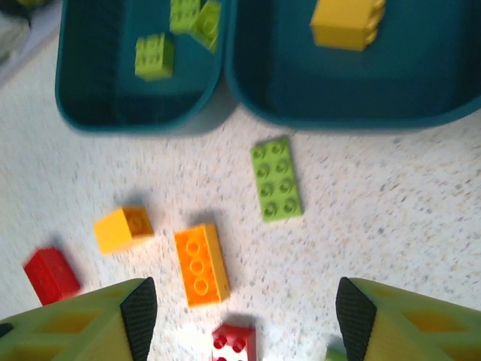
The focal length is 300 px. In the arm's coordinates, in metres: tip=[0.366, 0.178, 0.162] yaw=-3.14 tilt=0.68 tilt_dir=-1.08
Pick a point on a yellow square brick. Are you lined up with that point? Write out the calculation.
Yellow square brick: at (125, 229)
Spot straight below the gripper: (313, 250)
Error right in the image ≈ -0.158 m
Error up in the image ≈ 0.018 m
Image right, in the arm's axes = (cos(yaw), sin(yaw)) = (cos(-3.14), sin(-3.14)) = (-1.000, -0.002)
Image up, in the arm's axes = (-sin(yaw), cos(yaw)) = (0.002, -1.000)
Move = error right × image right + error up × image up = -0.158 × (-1.000, -0.002) + 0.018 × (0.002, -1.000) = (0.158, -0.018) m
Goal = tip + move = (0.366, 0.178) + (0.158, -0.018) = (0.524, 0.160) m
Length of the move = √(0.158² + (-0.018)²) = 0.159 m
Lined up (within 0.02 m)? 0.159 ≥ 0.02, so no
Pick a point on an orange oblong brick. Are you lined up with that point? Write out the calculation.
Orange oblong brick: at (206, 283)
Spot straight below the gripper: (313, 250)
Error right in the image ≈ -0.084 m
Error up in the image ≈ -0.027 m
Image right, in the arm's axes = (cos(yaw), sin(yaw)) = (cos(-3.14), sin(-3.14)) = (-1.000, -0.002)
Image up, in the arm's axes = (-sin(yaw), cos(yaw)) = (0.002, -1.000)
Move = error right × image right + error up × image up = -0.084 × (-1.000, -0.002) + (-0.027) × (0.002, -1.000) = (0.084, 0.027) m
Goal = tip + move = (0.366, 0.178) + (0.084, 0.027) = (0.450, 0.205) m
Length of the move = √(0.084² + 0.027²) = 0.088 m
Lined up (within 0.02 m)? 0.088 ≥ 0.02, so no
